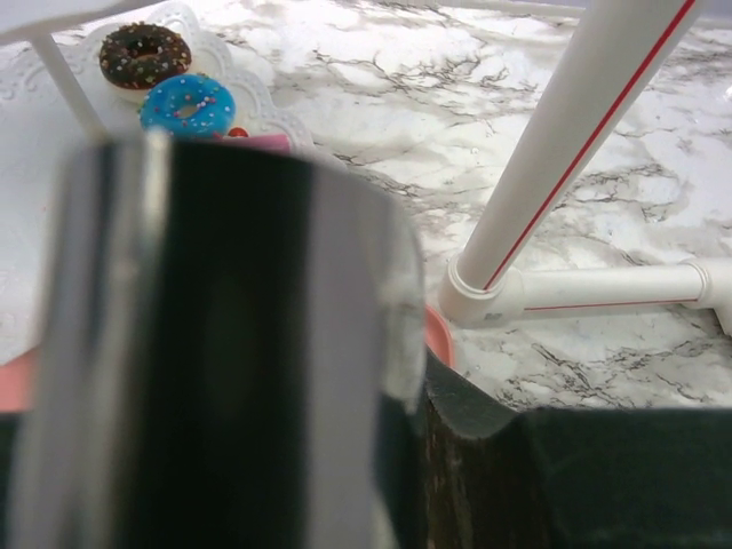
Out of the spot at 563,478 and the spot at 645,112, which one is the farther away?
The spot at 645,112
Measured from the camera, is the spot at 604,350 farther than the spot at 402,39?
No
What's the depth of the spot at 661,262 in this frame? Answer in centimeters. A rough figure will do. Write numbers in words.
Thirty-two centimetres
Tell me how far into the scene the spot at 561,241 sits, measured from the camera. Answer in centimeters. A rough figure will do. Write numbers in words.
Thirty-two centimetres
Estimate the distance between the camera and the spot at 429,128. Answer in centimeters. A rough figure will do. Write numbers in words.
Thirty-six centimetres
